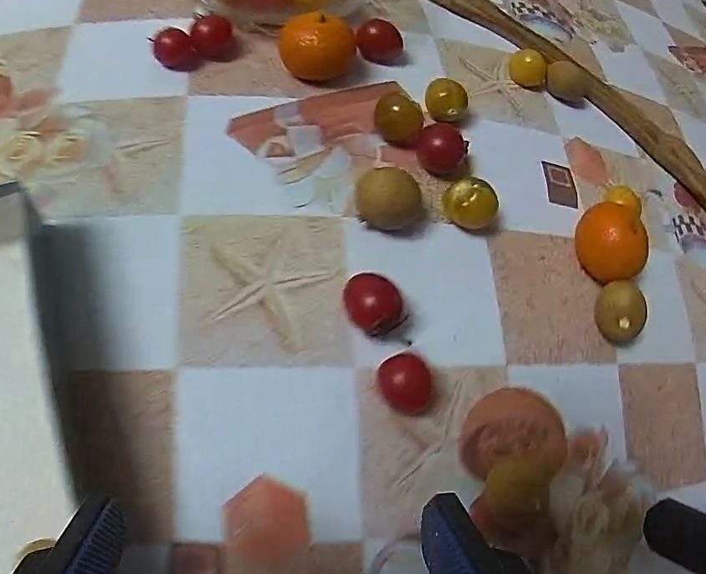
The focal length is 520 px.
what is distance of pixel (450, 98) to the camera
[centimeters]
23.6 cm.
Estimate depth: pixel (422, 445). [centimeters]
19.0 cm.
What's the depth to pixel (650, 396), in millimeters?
227 mm.
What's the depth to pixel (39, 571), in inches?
2.7 in.
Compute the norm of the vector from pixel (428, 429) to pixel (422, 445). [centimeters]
0.7 cm.
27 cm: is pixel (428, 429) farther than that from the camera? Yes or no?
No.
